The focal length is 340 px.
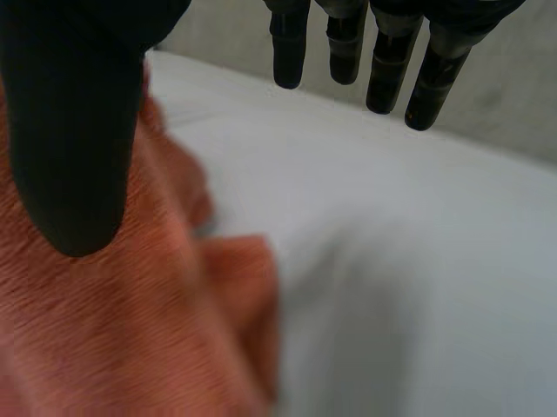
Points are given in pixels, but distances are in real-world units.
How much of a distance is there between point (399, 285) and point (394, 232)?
65 millimetres

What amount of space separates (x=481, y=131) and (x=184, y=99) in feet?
1.568

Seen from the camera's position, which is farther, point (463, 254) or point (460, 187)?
point (460, 187)

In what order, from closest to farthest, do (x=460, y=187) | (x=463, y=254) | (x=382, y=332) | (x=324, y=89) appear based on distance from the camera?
(x=382, y=332) < (x=463, y=254) < (x=460, y=187) < (x=324, y=89)

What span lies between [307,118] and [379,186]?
213 mm

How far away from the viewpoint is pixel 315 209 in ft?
1.027

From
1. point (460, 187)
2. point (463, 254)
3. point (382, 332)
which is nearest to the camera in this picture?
point (382, 332)

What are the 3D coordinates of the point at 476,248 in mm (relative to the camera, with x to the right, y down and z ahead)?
(175, 37, 296)

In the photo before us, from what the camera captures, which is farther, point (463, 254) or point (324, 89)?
point (324, 89)

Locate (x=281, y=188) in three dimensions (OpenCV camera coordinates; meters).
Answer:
(0.006, -0.016, 0.338)

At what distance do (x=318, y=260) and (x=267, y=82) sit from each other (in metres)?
0.557

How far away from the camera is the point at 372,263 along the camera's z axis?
0.262 metres

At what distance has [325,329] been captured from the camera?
20.9 cm

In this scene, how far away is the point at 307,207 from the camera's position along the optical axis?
12.43 inches

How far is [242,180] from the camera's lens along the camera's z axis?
0.345 m

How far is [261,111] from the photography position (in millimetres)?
543

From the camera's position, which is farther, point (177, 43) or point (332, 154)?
point (177, 43)

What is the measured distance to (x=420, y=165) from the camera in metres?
0.435

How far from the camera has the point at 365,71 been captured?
60.8 cm

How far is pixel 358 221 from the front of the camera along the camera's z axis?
307mm

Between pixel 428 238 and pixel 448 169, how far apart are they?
7.05 inches

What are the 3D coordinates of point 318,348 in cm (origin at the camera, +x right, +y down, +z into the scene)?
(2.5, 8.3, 19.8)

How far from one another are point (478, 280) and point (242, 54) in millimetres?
661
